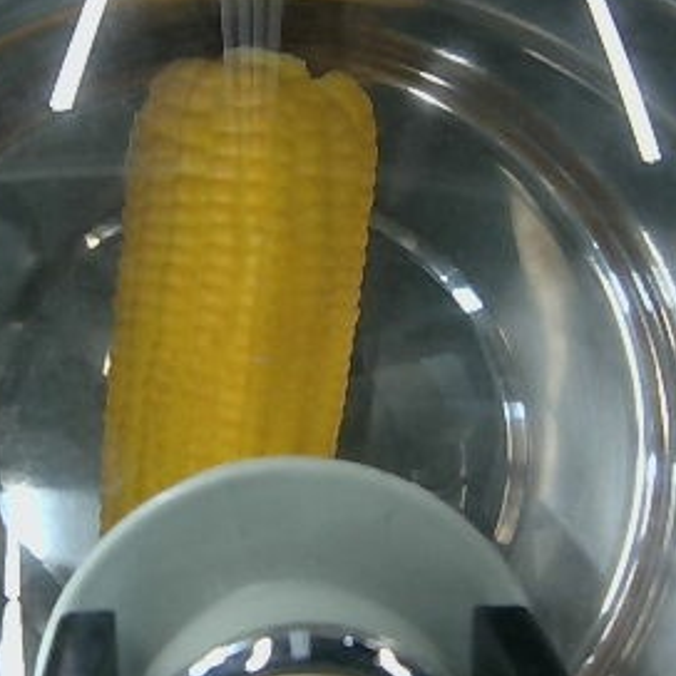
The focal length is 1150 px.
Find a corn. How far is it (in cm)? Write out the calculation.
Position in the image: (254, 157)
Endpoints: (119, 283), (357, 305)
Span in the image = √((357 − 119)² + (305 − 283)²) = 239 px
Physical span ≈ 4.8 cm
Depth = focal length × physical span ÷ span in the image = 1150 × 4.8 ÷ 239 = 23.1 cm
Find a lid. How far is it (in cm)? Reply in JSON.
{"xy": [674, 331], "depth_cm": 24.5}
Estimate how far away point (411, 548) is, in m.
0.14
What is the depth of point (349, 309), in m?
0.23
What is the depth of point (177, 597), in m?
0.14
